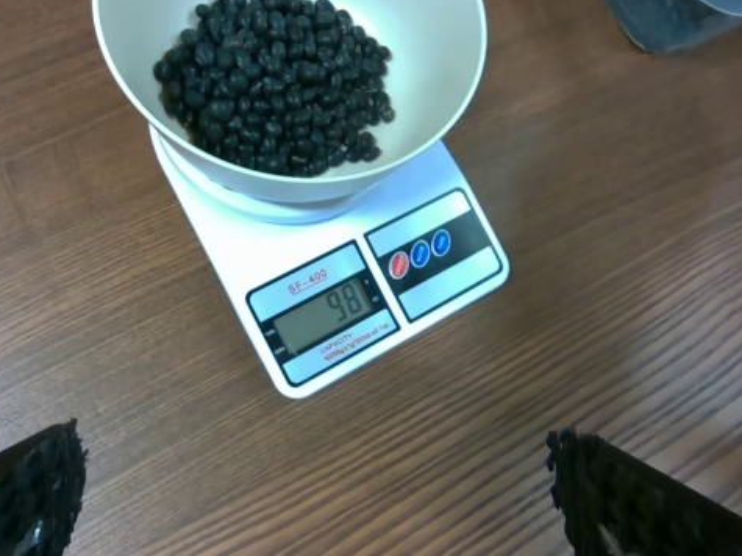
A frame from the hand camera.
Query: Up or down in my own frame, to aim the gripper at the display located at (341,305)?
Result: Move the gripper down.
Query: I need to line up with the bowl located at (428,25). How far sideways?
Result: Close to 5.0 centimetres to the right.
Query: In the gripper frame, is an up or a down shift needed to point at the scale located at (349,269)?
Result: You'd move down.
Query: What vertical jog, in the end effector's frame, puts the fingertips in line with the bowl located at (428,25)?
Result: Move 7.4 centimetres up.
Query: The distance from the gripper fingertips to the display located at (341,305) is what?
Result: I estimate 17.8 centimetres.
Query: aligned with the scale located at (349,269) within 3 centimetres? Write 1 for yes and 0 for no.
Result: 0
